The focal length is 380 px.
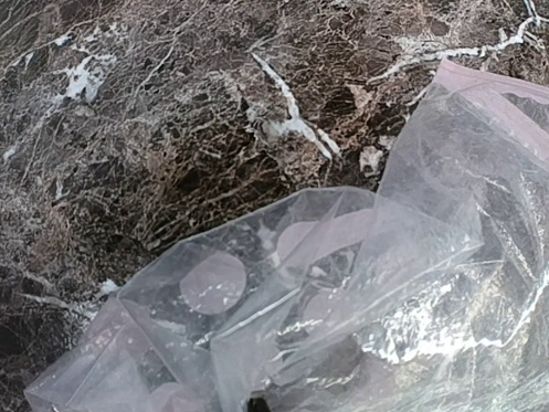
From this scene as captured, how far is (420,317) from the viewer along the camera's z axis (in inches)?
6.60

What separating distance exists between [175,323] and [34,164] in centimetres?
11.0

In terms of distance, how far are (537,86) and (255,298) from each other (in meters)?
0.236

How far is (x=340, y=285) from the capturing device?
0.166 m

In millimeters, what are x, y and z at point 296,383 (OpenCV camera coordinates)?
(11, 75, 150)

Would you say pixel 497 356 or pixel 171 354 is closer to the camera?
pixel 171 354

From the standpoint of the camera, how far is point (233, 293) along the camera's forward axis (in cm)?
16.2

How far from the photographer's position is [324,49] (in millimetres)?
198

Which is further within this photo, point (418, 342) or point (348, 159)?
point (348, 159)

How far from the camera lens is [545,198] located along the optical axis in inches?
7.38

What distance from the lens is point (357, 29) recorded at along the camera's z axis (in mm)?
204

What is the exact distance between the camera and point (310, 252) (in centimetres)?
17.1

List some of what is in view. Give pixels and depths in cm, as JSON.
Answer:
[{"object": "zip-top bag", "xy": [392, 310], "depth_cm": 16.6}]

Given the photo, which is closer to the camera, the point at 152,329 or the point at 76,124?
the point at 152,329

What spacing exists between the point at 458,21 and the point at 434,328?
0.641 ft

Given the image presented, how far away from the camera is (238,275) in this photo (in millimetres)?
166

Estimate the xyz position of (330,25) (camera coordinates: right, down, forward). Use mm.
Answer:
(34, -104, 202)

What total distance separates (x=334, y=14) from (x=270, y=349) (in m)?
0.185
